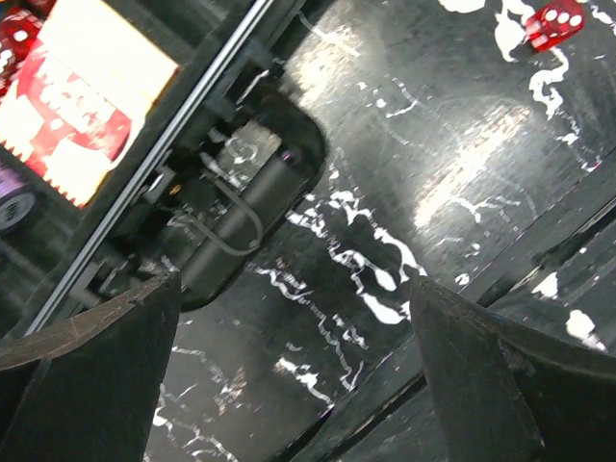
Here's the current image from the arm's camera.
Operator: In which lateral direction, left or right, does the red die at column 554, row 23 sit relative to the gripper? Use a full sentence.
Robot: Aligning the TCP with the red die at column 554, row 23 requires a shift to the right.
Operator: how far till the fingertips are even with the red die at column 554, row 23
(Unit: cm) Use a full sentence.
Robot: The approach depth from the fingertips to the red die at column 554, row 23 is about 11.0 cm.
